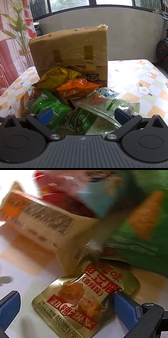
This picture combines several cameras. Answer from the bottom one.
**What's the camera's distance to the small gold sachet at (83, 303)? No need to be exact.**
About 16 cm.

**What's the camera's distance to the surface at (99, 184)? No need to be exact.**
About 17 cm.

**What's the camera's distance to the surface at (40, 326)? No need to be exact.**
About 15 cm.

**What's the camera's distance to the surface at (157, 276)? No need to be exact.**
About 18 cm.

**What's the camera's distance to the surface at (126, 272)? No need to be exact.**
About 18 cm.

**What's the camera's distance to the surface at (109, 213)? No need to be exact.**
About 23 cm.

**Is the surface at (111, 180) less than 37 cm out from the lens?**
Yes.

